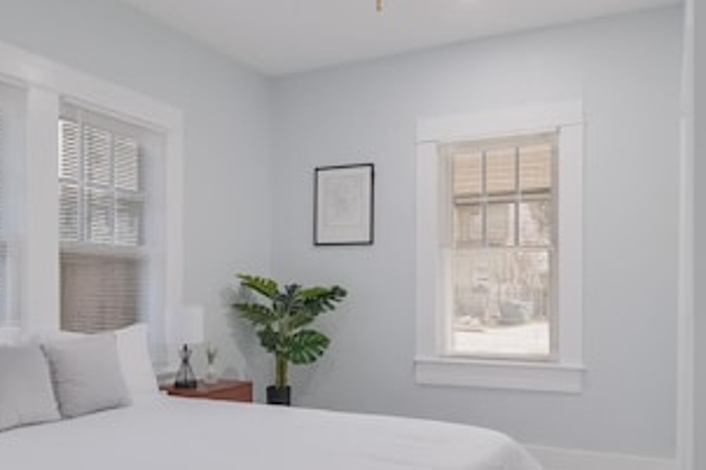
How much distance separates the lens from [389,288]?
494 cm

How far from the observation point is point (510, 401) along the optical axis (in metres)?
4.46

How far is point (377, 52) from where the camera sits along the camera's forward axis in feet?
16.5

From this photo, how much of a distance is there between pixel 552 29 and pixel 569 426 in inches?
104

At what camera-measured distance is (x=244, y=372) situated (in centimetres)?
509

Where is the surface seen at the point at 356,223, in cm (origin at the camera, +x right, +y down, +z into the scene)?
(2, -7, 507)

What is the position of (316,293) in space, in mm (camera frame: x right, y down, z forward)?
(-272, 450, 4812)

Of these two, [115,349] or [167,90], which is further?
[167,90]

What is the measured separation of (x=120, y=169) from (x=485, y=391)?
285 centimetres

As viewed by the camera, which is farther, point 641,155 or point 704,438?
point 641,155

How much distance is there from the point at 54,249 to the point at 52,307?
1.04 feet

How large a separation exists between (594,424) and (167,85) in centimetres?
357

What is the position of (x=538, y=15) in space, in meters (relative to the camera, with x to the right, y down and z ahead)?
(1.18, -1.37, 4.40)

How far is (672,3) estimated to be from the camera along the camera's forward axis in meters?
4.24

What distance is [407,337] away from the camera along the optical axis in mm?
4823

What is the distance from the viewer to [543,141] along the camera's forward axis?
4.65 metres

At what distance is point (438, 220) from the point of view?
4.82 m

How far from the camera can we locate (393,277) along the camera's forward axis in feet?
16.2

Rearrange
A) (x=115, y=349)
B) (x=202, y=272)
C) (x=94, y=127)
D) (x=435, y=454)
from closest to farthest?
(x=435, y=454) < (x=115, y=349) < (x=94, y=127) < (x=202, y=272)

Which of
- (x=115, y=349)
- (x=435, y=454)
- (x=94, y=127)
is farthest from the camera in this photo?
(x=94, y=127)

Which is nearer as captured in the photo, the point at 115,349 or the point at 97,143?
the point at 115,349

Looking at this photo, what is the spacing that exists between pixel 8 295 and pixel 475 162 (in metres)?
3.19

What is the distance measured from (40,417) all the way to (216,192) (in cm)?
246
